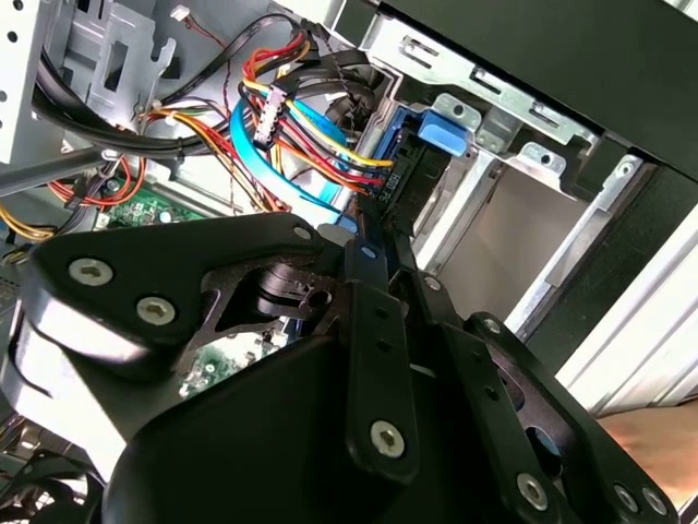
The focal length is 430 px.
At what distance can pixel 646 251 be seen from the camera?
150 millimetres

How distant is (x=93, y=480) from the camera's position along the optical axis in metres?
0.34

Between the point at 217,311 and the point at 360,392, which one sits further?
the point at 217,311

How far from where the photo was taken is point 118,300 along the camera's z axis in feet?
0.22

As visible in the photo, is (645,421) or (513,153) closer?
(513,153)

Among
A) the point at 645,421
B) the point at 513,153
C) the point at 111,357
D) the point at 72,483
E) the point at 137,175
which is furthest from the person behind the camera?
the point at 645,421

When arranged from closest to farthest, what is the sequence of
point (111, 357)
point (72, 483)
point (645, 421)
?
point (111, 357) < point (72, 483) < point (645, 421)

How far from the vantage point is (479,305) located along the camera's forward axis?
0.819ft

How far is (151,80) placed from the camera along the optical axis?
0.24m

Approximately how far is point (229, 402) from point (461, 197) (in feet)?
0.41

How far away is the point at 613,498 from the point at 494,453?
0.03 metres

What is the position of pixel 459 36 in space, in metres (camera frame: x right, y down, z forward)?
(0.034, -0.067, 0.129)

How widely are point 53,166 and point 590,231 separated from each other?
272mm

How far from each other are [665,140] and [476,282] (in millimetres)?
144

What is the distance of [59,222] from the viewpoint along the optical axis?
329 millimetres

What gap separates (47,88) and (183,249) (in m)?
0.16

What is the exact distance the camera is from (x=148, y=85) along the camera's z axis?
0.24 metres

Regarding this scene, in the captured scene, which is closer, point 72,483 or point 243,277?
point 243,277

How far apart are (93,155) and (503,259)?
261 millimetres

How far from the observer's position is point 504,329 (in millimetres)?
124

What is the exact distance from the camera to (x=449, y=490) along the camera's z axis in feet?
0.23

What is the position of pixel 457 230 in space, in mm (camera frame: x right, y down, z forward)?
(84, -22, 330)

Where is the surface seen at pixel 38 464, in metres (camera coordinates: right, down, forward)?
(-0.238, 0.157, 0.328)
